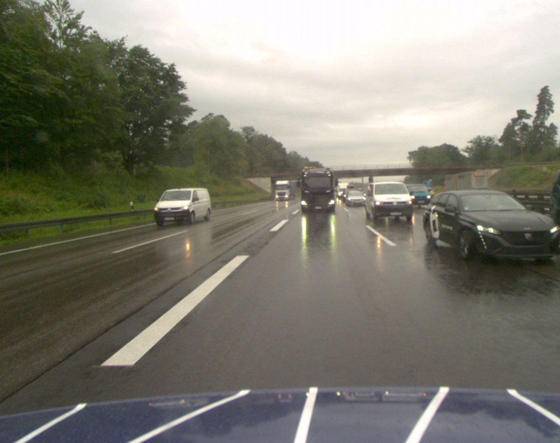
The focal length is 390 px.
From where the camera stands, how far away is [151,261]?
33.7 feet

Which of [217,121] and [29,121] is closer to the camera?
[29,121]

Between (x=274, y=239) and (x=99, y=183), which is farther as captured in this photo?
(x=99, y=183)

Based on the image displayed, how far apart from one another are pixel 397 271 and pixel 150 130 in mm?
38205

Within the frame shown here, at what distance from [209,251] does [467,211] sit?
736 centimetres

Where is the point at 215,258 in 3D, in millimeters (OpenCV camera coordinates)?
(-1620, 923, 10324)

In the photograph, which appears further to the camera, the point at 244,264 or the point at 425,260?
the point at 244,264

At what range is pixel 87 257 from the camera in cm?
1150

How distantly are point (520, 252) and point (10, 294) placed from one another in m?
9.41

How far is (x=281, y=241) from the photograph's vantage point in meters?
12.8

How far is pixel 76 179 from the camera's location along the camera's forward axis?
30.9 meters

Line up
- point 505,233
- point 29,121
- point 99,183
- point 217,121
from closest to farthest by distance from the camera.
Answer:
point 505,233, point 29,121, point 99,183, point 217,121

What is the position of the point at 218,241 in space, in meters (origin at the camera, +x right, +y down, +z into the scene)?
(-2.06, 0.65, 13.75)

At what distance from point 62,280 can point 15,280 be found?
1.30 m

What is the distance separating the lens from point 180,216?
2011 centimetres

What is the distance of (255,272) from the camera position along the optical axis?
8.30m

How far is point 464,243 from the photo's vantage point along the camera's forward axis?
7801mm

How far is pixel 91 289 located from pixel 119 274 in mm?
1309

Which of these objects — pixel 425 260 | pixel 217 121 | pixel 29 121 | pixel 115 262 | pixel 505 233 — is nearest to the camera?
pixel 505 233

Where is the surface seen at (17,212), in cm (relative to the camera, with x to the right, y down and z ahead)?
(-1260, -50, 2007)

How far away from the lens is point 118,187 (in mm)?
34682

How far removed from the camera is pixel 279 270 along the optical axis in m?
8.40

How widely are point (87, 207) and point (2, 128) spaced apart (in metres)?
6.24
